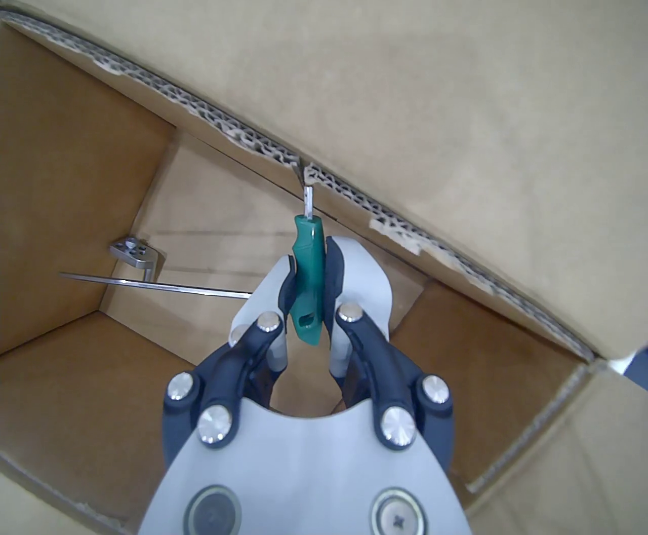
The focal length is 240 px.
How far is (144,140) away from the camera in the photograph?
0.20 metres

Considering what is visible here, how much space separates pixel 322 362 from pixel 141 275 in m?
0.21

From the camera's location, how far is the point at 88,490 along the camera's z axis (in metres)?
0.13

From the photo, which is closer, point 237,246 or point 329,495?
point 329,495

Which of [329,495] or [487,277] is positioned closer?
[329,495]

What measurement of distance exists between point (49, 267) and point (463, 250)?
0.903 feet

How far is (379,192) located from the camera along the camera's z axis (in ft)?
0.25

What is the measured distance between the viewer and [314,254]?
0.383 ft

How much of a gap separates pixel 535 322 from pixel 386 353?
0.240ft

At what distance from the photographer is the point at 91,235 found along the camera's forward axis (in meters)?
0.20

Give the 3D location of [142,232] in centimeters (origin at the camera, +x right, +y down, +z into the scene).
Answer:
(-17.9, -2.8, 24.5)

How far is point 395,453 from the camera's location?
0.05 m

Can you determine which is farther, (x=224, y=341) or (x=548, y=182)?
(x=224, y=341)

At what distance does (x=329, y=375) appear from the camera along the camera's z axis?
0.878ft

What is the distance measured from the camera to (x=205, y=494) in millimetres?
47

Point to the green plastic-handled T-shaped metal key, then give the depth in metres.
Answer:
(309,274), 0.119 metres

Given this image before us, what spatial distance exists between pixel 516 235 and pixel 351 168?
59 mm

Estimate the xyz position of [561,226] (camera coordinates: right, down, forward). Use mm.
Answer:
(81, -11, 73)
